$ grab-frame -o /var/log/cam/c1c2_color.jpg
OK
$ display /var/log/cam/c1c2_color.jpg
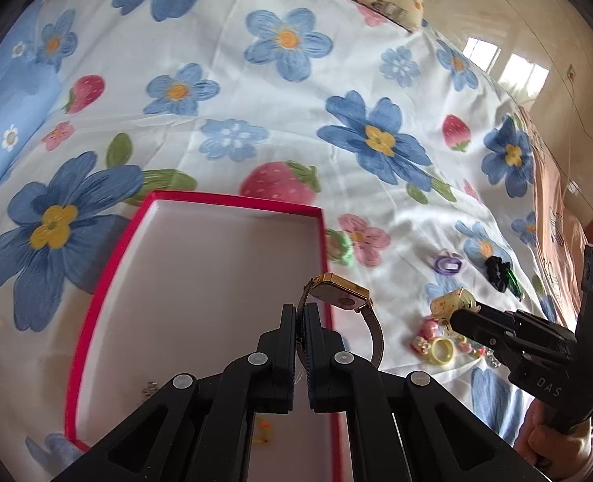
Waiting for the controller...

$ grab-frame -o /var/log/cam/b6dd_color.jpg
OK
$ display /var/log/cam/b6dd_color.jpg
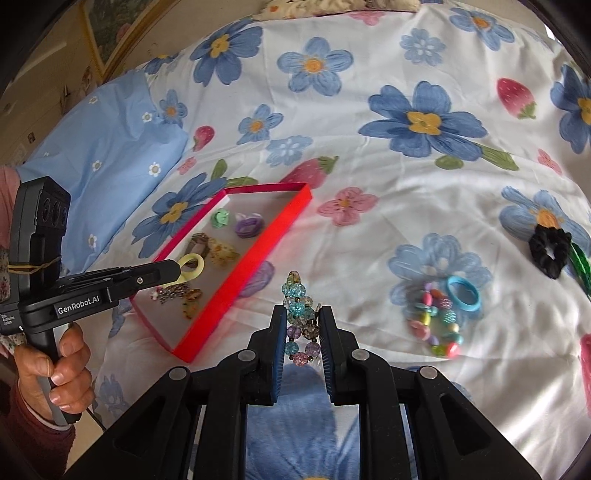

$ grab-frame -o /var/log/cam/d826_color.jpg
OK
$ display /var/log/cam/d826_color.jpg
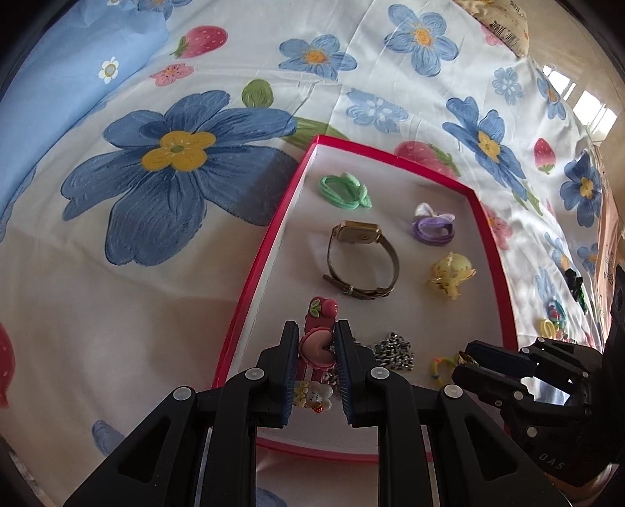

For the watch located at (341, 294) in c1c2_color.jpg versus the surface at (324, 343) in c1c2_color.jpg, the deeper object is the watch located at (341, 294) in c1c2_color.jpg.
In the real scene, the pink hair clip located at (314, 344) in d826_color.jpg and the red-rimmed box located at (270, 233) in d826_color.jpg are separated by 8.3 cm, point to point.
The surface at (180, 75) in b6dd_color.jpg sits 51.5 cm from the camera.
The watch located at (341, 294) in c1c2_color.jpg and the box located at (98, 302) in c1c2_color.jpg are 20.7 cm apart.
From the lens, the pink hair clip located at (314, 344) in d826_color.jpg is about 11.3 cm away.
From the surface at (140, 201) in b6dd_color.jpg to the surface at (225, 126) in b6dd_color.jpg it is 36.6 cm.
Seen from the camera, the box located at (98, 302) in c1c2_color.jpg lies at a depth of 16.1 cm.
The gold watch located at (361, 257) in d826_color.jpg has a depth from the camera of 19.4 cm.
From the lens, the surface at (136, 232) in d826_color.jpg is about 15.1 cm away.
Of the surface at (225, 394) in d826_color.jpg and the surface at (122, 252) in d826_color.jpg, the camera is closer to the surface at (225, 394) in d826_color.jpg.
